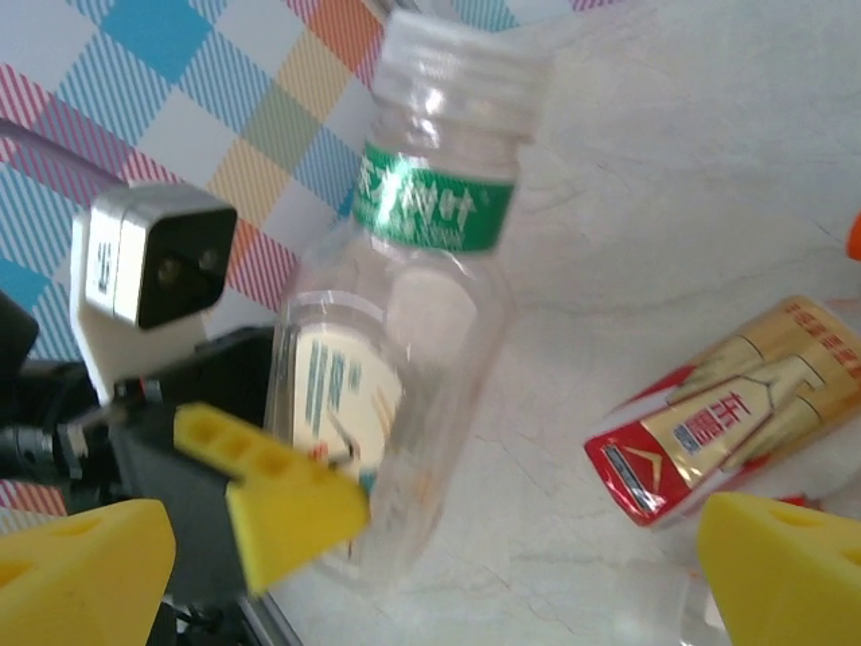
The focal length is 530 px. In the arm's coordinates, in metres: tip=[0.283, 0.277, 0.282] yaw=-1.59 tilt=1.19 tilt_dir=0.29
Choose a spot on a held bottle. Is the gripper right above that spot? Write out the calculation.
Held bottle: pixel (404, 337)
Spot straight below the gripper: (751, 638)
Offset right in the image ≈ -0.013 m
Offset up in the image ≈ 0.049 m
Image right, in the arm's axes = (cos(yaw), sin(yaw)) = (cos(-1.59), sin(-1.59)) = (-0.019, -1.000)
Image up, in the arm's axes = (-sin(yaw), cos(yaw)) = (1.000, -0.019)
Move = offset right × image right + offset up × image up = -0.013 × (-0.019, -1.000) + 0.049 × (1.000, -0.019) = (0.049, 0.012) m
Target = tip + move = (0.283, 0.277) + (0.049, 0.012) = (0.332, 0.289) m
Distance to move = √(0.049² + 0.012²) = 0.050 m
Lined up (within 0.02 m)? 0.050 ≥ 0.02, so no
